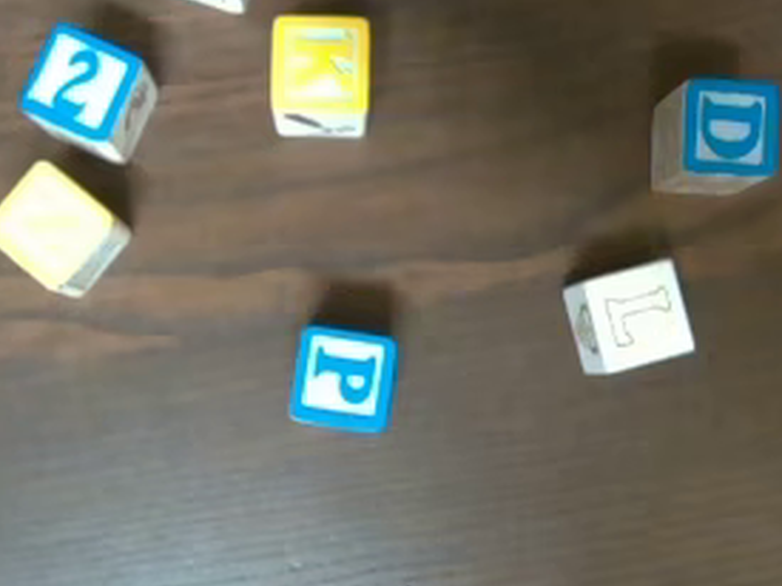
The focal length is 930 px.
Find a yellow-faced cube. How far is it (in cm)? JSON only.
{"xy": [55, 231], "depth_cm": 28.6}
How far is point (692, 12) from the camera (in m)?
0.327
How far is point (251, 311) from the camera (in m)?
0.319
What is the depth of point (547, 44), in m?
0.324
